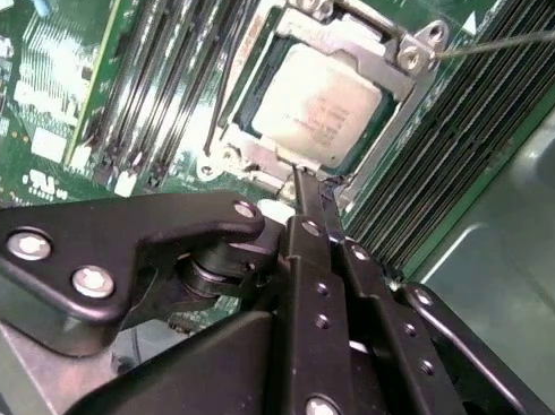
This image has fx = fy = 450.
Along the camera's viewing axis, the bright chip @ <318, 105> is 7.1 inches out.
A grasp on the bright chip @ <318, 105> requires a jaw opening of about 1.7 inches.
